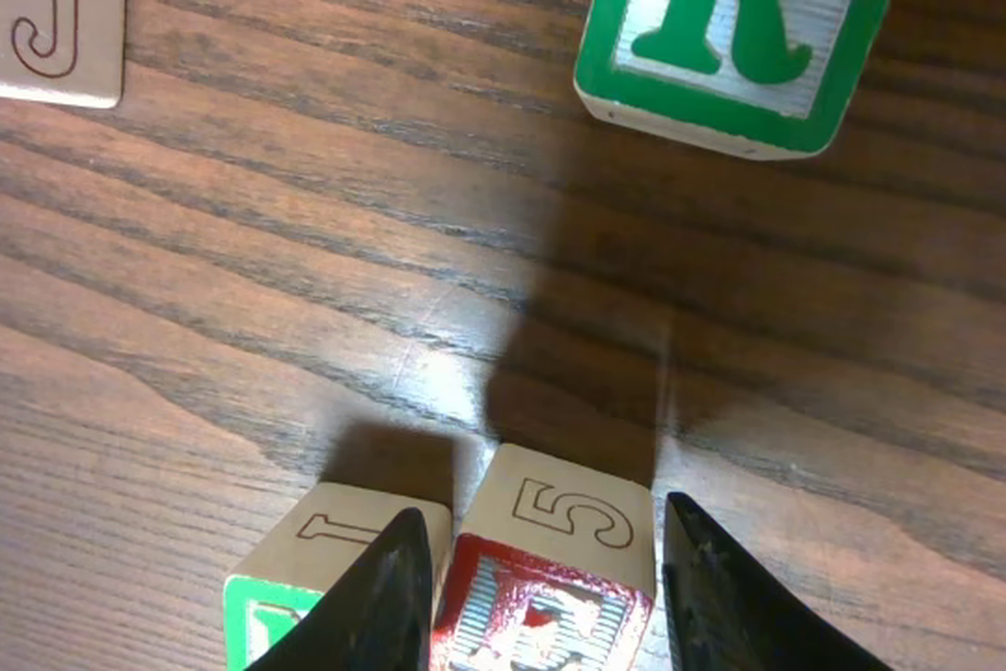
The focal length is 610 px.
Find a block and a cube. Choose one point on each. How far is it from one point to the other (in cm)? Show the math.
Block: pixel (725, 75), depth ≈ 6.6 cm
Cube: pixel (278, 584), depth ≈ 9.4 cm
Difference across the image ≈ 9.1 cm
Depth difference = 9.4 - 6.6 = 2.8 cm
Total distance = sqrt(difference across the image^2 + depth difference^2) = sqrt(9.1^2 + 2.8^2) = 9.5 cm
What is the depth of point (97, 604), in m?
0.144
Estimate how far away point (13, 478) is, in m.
0.137
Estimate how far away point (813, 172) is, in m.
0.095
